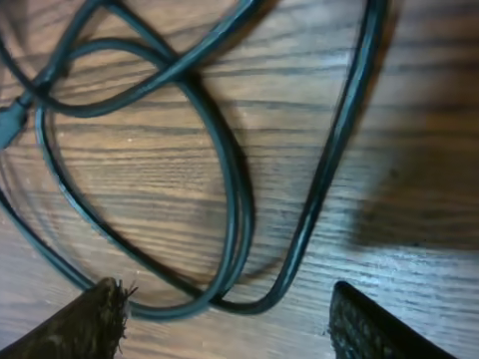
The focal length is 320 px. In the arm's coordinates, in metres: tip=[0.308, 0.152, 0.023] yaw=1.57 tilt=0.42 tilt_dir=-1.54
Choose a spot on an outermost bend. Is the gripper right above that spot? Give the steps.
Outermost bend: at (249, 305)
Where the gripper would land: (268, 235)
Gap right in the image: about -0.005 m
Gap up in the image: about -0.036 m
Image right, in the arm's axes = (cos(yaw), sin(yaw)) = (cos(1.57), sin(1.57)) = (0.001, 1.000)
Image up, in the arm's axes = (-sin(yaw), cos(yaw)) = (-1.000, 0.001)
Move = gap right * image right + gap up * image up = -0.005 * (0.001, 1.000) + (-0.036) * (-1.000, 0.001) = (0.036, -0.005) m
Goal = tip + move = (0.308, 0.152) + (0.036, -0.005) = (0.344, 0.147) m
Length of the move = sqrt(0.036^2 + (-0.005)^2) = 0.036 m
Lined up (within 0.02 m)? 0.036 >= 0.02, so no
